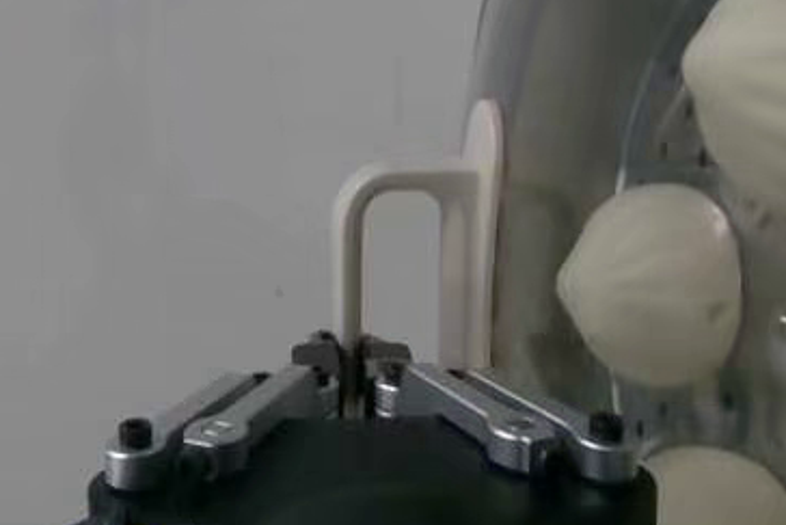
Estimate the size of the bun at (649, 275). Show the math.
Real span ~ 7.6 cm
Opposite edges: (649, 184), (649, 387)
Span in the image = 387 - 184 = 203 px
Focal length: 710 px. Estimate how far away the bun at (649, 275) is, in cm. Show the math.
Depth = focal length * real span / span in the image = 710 * 7.6 / 203 = 26.6 cm
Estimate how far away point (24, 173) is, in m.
0.515
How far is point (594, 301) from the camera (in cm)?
26.5
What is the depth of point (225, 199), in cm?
51.9
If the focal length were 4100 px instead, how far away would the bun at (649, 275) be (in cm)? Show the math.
Depth = focal length * real span / span in the image = 4100 * 7.6 / 203 = 153.5 cm
